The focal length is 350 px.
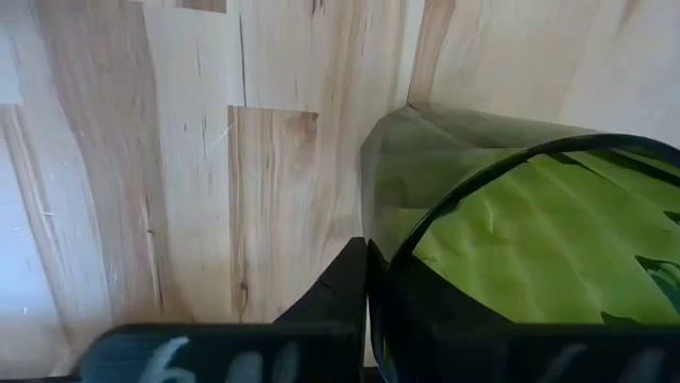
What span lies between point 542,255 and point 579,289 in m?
0.02

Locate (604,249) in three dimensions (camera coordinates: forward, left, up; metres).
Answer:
(0.115, -0.088, -0.019)

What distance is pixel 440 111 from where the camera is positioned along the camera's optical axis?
0.563ft

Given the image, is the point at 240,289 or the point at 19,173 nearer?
the point at 19,173

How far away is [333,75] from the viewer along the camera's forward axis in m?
0.17

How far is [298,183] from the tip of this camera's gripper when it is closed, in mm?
93

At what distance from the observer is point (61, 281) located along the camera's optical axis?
7.66 inches

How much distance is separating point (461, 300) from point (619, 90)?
20.7 cm

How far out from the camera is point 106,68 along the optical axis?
0.508 feet

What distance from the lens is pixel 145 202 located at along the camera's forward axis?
0.18m

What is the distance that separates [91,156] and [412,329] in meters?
0.18

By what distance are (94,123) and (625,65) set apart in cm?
28.3

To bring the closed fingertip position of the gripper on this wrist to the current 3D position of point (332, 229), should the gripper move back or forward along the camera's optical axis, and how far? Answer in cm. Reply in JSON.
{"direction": "forward", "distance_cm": 9.8}

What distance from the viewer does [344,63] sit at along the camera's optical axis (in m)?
0.17

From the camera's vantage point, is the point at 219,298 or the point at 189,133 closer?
the point at 189,133

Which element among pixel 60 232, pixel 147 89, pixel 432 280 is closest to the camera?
pixel 432 280

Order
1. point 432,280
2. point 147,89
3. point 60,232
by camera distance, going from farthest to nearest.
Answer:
point 60,232, point 147,89, point 432,280

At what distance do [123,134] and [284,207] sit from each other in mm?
88

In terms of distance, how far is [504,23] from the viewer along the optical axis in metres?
0.17

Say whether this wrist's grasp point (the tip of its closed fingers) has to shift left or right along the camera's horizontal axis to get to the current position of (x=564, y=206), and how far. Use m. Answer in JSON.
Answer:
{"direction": "right", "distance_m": 0.070}

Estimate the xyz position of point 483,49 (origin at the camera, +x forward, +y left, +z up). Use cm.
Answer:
(17.7, -7.3, 7.5)

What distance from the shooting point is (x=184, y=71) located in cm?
16.0

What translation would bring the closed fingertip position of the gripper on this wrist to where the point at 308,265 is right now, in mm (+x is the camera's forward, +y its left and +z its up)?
(106, 31, -25)

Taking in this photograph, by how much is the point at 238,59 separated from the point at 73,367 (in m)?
0.22

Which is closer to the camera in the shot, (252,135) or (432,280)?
(432,280)

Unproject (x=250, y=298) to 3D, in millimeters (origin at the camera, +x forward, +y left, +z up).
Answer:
(219, 59, -66)

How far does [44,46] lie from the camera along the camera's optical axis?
5.82 inches
